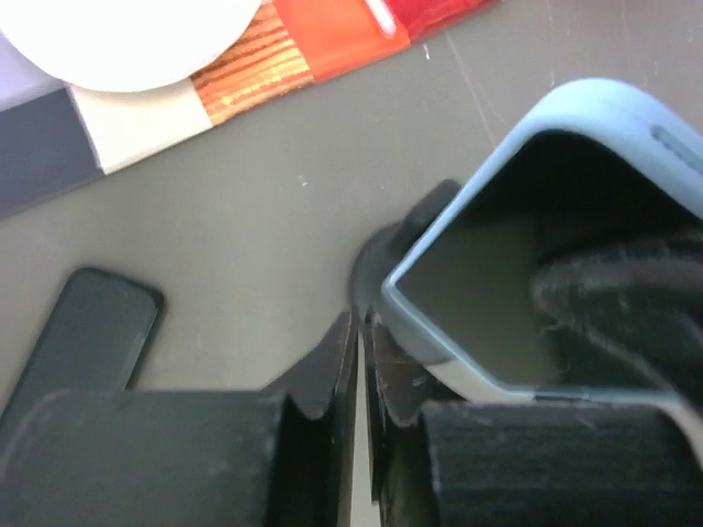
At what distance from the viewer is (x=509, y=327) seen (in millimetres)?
144

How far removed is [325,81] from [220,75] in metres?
0.09

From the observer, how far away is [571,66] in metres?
0.38

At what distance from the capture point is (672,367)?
8.1cm

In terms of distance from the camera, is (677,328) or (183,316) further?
(183,316)

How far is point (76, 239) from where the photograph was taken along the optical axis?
33.1cm

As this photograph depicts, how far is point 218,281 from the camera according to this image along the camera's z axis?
0.33m

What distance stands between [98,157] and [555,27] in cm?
41.4

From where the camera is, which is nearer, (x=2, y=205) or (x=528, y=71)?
(x=2, y=205)

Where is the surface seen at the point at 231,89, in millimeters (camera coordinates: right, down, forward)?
(-103, -143, 350)

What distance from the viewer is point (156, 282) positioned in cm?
32.9

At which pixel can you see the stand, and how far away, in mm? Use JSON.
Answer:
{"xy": [379, 265], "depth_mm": 338}

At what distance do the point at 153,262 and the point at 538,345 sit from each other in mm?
292

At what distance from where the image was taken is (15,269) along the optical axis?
1.064 ft

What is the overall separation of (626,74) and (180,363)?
1.497ft

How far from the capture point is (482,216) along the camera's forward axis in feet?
0.35

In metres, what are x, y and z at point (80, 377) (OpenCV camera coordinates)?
(-0.198, 0.081, 0.304)

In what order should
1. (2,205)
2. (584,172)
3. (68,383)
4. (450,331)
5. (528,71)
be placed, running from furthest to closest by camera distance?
(528,71), (2,205), (68,383), (450,331), (584,172)
